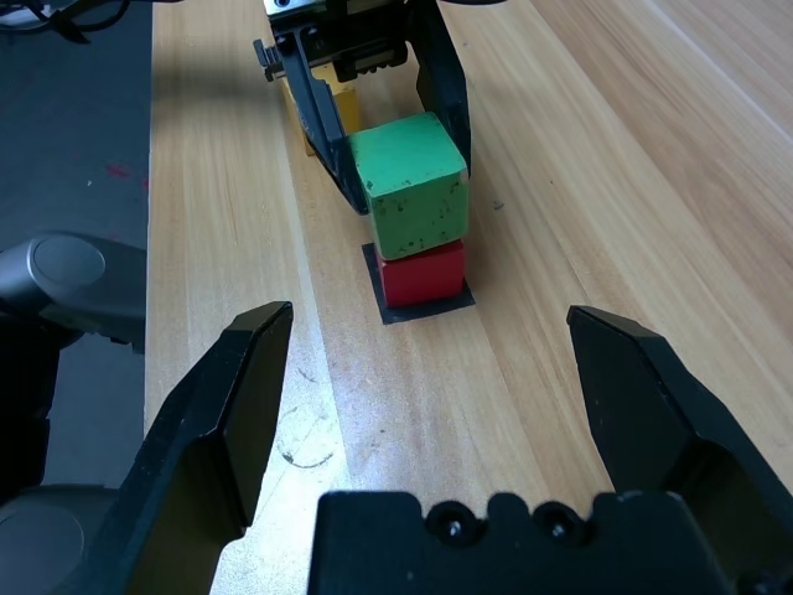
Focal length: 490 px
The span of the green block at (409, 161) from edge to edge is 1.6 in.
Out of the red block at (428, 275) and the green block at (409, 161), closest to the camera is the green block.
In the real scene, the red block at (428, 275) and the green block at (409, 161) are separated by 2.4 in, point to point.
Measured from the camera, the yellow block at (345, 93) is 11.7 in away.
